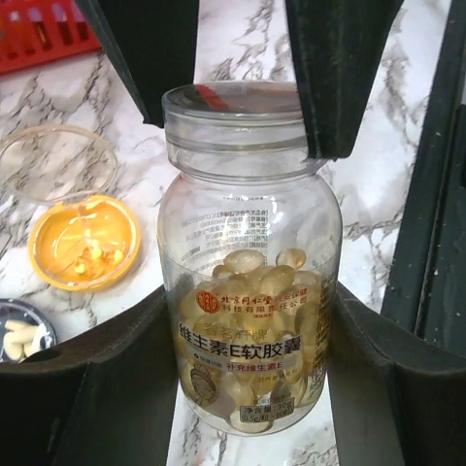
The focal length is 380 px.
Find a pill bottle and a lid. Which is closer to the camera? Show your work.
Pill bottle: at (250, 222), depth: about 8.4 cm
Lid: at (49, 164), depth: about 30.8 cm
Comparison: 8.4 < 30.8
Closer to the camera: pill bottle
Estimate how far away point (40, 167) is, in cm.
30.6
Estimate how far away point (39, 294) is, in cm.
26.5
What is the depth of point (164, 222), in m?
0.094
